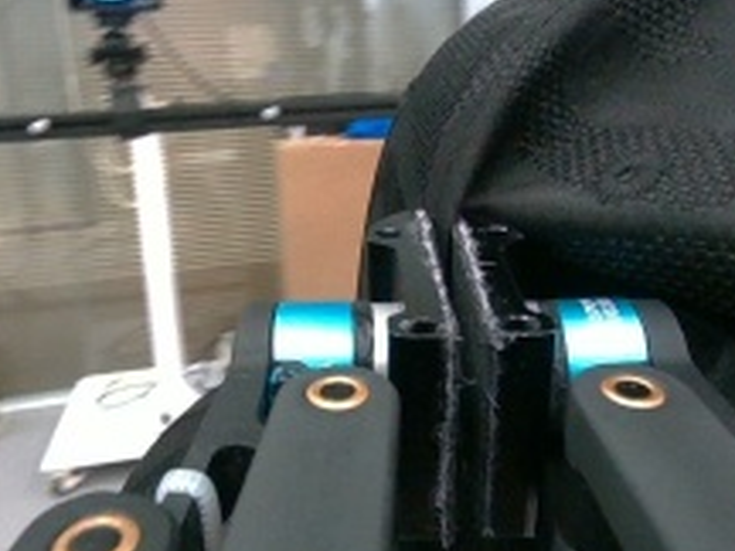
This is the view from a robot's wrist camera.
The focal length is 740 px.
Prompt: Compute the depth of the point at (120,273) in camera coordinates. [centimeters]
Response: 244.4 cm

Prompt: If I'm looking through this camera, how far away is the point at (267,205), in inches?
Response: 101.5 in

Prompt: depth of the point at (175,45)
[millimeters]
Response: 2272 mm

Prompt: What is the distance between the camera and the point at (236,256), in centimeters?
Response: 259.2 cm

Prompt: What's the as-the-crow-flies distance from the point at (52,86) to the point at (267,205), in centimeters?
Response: 78.6 cm

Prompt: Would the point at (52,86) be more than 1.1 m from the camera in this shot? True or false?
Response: True

